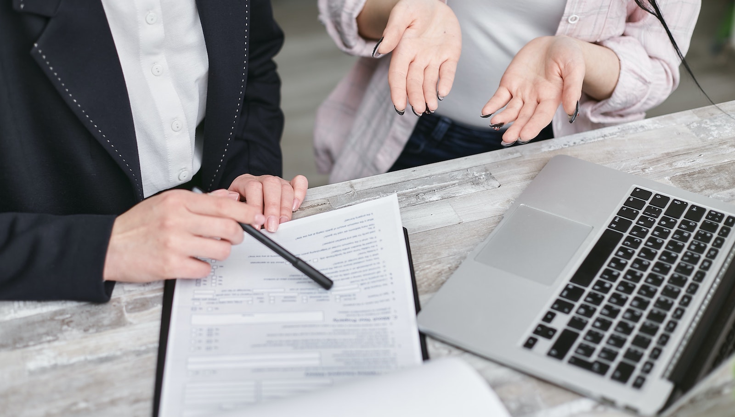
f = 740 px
the black pen depth from viewpoint: 64 cm.
the laptop trackpad distance from lens: 67 cm.
approx. length of the laptop trackpad: 11 cm.
